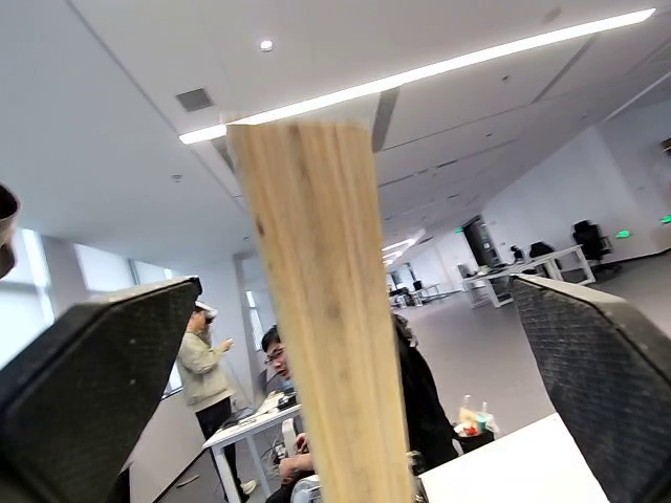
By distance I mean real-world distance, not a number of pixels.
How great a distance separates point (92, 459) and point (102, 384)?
13 millimetres

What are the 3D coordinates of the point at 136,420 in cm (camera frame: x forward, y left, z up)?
(6.9, 4.5, -3.3)

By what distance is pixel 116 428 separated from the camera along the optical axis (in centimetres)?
6.2

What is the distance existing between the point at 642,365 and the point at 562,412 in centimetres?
3.2

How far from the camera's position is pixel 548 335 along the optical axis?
0.262 ft

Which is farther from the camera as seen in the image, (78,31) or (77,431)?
(78,31)

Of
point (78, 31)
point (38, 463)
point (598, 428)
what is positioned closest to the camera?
point (38, 463)

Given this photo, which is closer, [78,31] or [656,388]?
[656,388]

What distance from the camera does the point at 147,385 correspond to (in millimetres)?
73

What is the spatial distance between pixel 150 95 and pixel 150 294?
226.3 cm

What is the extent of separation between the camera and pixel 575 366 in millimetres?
71

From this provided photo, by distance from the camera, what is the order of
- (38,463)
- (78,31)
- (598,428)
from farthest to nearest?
(78,31), (598,428), (38,463)

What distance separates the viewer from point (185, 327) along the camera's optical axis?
9.0 cm

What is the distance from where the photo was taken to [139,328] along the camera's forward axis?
2.75 inches

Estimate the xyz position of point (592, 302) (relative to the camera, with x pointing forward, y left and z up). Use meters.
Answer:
(0.064, -0.049, -0.007)

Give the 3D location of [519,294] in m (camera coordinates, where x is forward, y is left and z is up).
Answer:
(0.092, -0.050, -0.008)

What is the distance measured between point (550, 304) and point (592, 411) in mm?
24

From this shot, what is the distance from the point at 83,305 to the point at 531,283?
3.99 inches

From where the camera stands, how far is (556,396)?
3.16 inches

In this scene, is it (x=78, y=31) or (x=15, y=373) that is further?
(x=78, y=31)

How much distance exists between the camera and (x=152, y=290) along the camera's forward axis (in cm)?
7.4

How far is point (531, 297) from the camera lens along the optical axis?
0.282 feet
